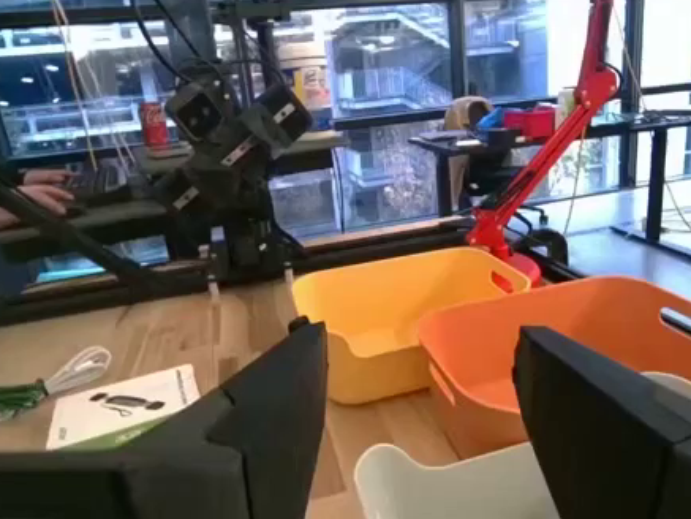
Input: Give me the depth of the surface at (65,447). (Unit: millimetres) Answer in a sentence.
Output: Looking through the camera, the surface at (65,447) is about 413 millimetres away.
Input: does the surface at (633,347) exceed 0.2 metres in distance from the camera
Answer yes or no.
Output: yes
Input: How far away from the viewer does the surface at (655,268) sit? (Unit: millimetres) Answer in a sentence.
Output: Measured from the camera, the surface at (655,268) is 2708 millimetres away.
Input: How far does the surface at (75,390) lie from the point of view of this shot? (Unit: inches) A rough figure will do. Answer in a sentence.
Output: Seen from the camera, the surface at (75,390) lies at a depth of 21 inches.
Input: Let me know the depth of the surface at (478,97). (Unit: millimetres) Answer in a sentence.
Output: The camera sees the surface at (478,97) at a depth of 3488 millimetres.
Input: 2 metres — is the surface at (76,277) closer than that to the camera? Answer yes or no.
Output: yes
